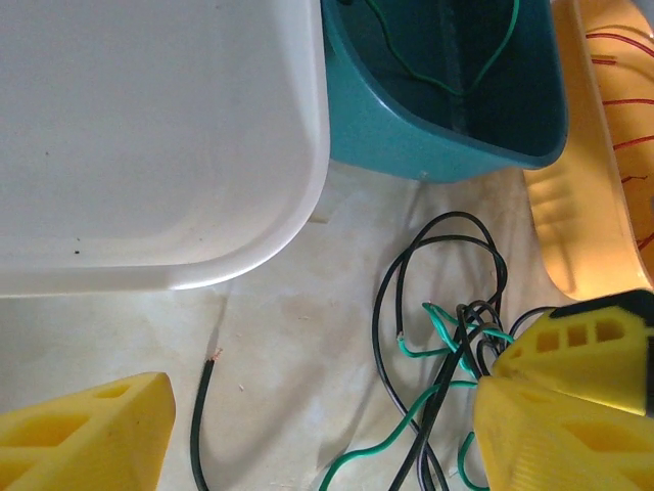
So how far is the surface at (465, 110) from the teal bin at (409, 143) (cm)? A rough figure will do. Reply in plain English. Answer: My estimate is 13 cm.
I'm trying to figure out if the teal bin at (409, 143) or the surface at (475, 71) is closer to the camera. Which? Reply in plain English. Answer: The teal bin at (409, 143) is closer.
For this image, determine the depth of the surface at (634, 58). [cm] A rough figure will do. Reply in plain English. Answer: Looks like 36 cm.
